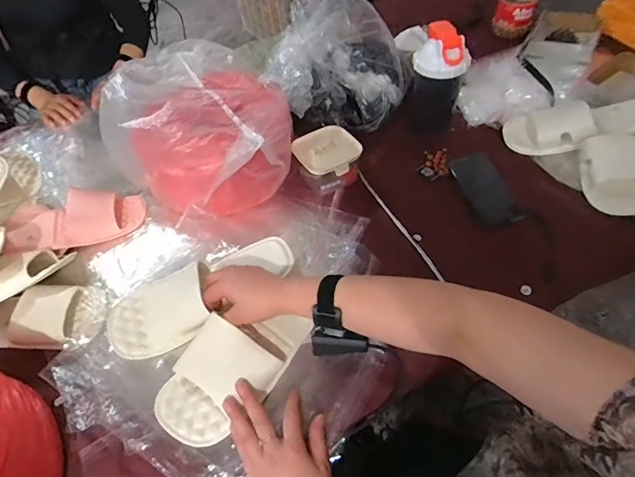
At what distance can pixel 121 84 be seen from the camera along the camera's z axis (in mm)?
744

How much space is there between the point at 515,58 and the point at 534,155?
37.0 centimetres

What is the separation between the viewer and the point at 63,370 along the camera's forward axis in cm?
55.3

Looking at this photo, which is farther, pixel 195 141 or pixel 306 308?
pixel 195 141

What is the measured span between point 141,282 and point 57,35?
0.95m

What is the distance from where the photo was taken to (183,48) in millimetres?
809

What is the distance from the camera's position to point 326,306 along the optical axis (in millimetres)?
464

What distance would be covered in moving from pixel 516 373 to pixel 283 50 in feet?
2.37

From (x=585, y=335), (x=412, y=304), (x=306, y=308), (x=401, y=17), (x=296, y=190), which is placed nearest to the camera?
(x=585, y=335)

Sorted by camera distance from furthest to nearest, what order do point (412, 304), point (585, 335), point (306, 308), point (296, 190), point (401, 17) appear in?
point (401, 17) > point (296, 190) > point (306, 308) > point (412, 304) > point (585, 335)

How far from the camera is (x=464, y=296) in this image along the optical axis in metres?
0.39

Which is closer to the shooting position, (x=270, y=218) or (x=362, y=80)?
(x=270, y=218)

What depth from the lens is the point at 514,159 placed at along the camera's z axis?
2.599ft

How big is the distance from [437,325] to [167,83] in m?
0.68

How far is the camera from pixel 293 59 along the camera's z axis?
2.547 feet

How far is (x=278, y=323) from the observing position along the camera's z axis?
1.862 feet

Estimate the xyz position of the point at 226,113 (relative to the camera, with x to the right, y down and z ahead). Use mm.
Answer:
(-162, -222, 712)

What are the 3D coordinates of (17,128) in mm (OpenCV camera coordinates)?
(-774, -283, 1030)

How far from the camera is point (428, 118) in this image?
84.4 cm

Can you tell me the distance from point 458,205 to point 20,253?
75.6 cm

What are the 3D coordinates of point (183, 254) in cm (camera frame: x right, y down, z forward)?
(-21.8, 2.6, 65.3)

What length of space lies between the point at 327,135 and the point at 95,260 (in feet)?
1.53
